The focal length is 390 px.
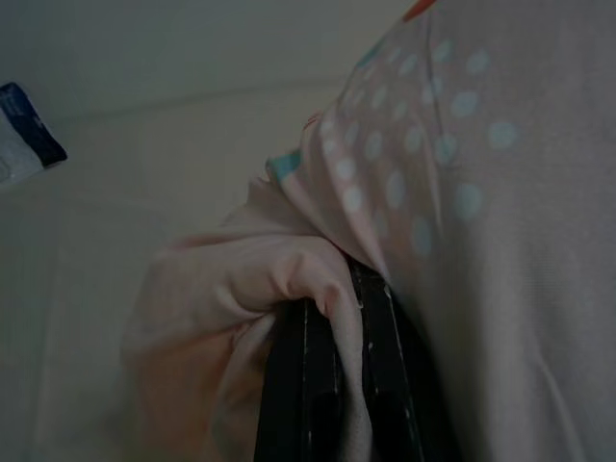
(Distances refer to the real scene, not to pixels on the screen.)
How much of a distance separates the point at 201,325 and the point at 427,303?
59 millimetres

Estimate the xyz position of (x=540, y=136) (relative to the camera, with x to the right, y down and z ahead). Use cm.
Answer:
(4.4, -1.8, 7.4)

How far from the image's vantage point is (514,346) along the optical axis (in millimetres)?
63

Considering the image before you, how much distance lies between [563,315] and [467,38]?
0.223 ft

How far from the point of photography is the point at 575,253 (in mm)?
64

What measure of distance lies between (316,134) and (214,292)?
0.05 m

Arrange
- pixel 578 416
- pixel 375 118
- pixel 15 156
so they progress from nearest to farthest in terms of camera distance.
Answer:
pixel 578 416 < pixel 375 118 < pixel 15 156

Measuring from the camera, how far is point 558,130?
7.4 centimetres

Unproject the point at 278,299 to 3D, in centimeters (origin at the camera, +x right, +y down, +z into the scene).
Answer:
(-0.7, 1.6, 9.0)

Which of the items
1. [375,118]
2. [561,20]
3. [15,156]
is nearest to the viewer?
[561,20]

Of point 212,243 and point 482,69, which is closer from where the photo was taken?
point 482,69

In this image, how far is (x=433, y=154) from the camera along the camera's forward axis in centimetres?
8.4

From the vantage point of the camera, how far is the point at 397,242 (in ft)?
0.28

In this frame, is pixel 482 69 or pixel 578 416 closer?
pixel 578 416

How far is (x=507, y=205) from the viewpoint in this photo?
7.0 cm

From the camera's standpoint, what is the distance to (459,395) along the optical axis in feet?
0.22

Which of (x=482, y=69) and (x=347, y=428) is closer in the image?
(x=347, y=428)

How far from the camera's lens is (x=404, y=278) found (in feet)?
0.27

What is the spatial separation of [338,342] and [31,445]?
481 mm

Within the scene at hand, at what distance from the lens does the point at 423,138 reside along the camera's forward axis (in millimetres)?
89

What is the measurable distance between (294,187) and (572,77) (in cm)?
6.7

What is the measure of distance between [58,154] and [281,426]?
816 mm

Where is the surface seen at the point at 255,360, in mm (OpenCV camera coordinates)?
(-12, 30, 92)
